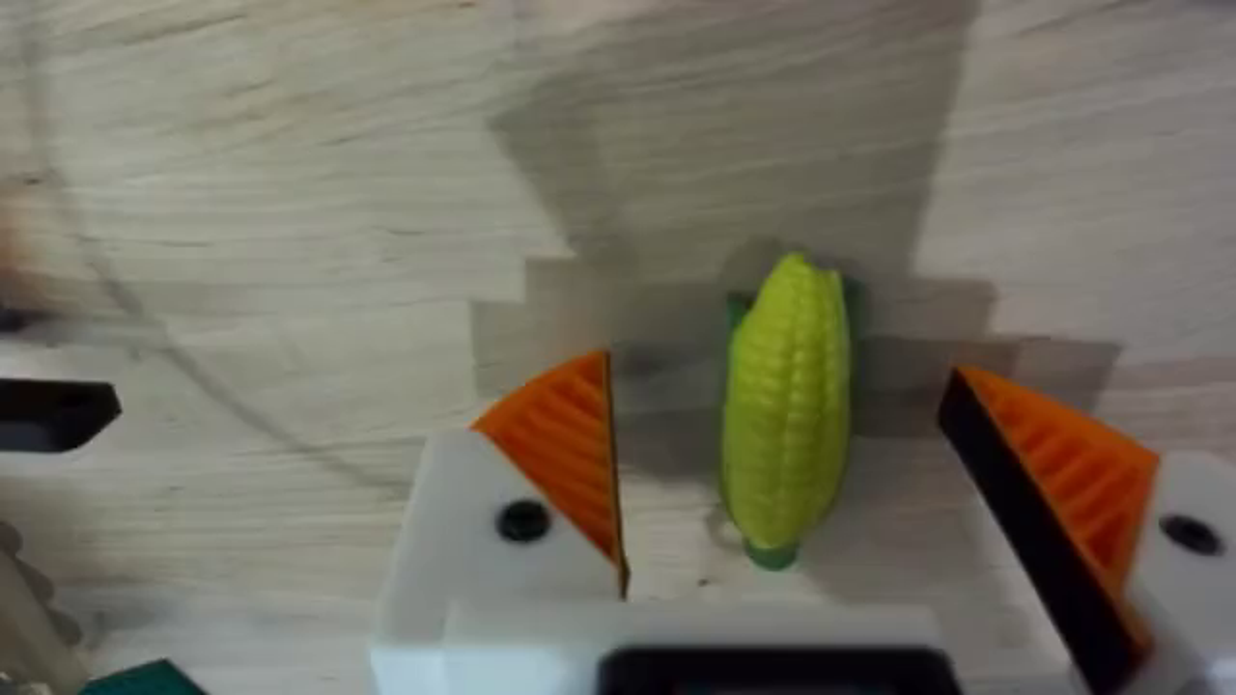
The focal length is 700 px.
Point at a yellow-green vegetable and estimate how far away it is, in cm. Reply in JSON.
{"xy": [786, 389], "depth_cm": 17.3}
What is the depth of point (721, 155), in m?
0.172
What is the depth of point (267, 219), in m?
0.188
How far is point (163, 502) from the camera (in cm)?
24.6
